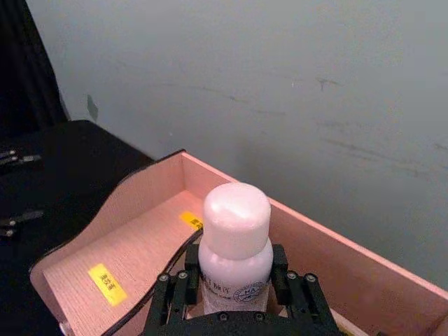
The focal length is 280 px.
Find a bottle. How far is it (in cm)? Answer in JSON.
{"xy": [235, 246], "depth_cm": 12.8}
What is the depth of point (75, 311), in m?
0.221
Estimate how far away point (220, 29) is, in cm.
32.4
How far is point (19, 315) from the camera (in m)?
0.304
